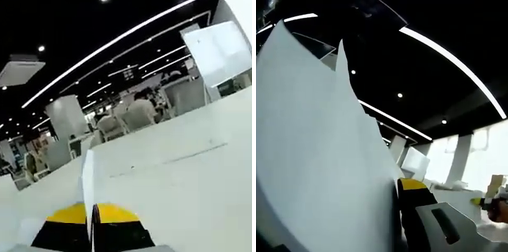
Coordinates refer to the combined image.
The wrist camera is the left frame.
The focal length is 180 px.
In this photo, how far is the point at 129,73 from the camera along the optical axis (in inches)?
119.33

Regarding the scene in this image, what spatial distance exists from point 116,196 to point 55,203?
6.75 inches

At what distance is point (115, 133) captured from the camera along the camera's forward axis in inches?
144.00

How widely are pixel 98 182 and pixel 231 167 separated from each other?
312 mm

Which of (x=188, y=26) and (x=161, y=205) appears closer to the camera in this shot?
(x=161, y=205)

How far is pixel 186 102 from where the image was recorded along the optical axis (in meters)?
1.144

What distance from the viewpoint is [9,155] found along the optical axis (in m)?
4.330

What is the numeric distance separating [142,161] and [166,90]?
1.913 meters

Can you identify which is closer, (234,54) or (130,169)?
(130,169)

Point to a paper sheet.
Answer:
(89, 177)

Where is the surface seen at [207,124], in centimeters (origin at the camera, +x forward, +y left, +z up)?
(50.9, -26.0, 0.4)

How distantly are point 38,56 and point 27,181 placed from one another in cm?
262.5

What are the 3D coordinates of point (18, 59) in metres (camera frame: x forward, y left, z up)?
(2.563, 1.916, 1.247)

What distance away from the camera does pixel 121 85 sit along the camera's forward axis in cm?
302.9

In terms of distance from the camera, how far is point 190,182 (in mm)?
247

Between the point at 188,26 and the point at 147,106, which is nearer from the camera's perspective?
the point at 147,106

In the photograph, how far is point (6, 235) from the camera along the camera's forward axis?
0.774 feet

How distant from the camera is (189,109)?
3.602ft
